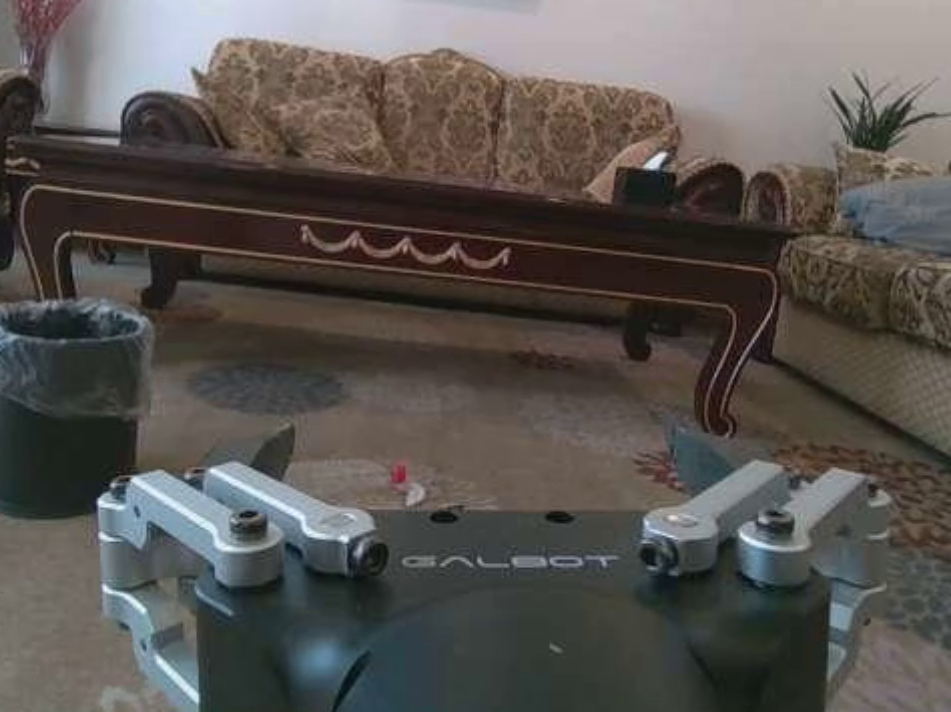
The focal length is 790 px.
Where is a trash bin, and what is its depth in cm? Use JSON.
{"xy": [59, 366], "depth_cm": 105.5}
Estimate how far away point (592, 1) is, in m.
3.65
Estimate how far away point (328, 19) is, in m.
3.63
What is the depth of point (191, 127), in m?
2.81
